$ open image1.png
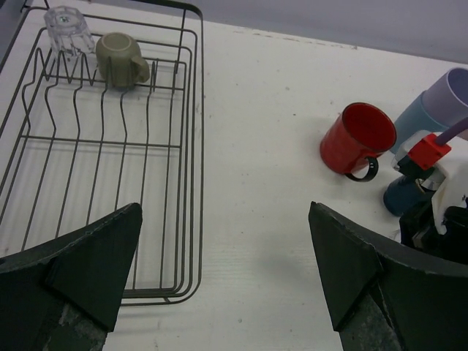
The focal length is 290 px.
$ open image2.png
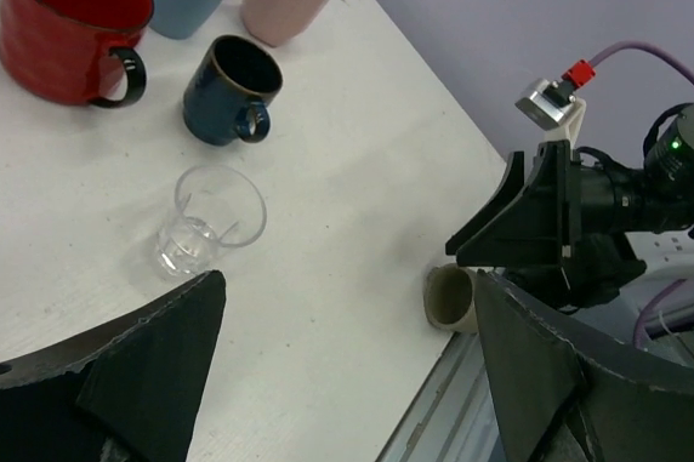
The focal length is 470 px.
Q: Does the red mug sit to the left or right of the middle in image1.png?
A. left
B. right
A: B
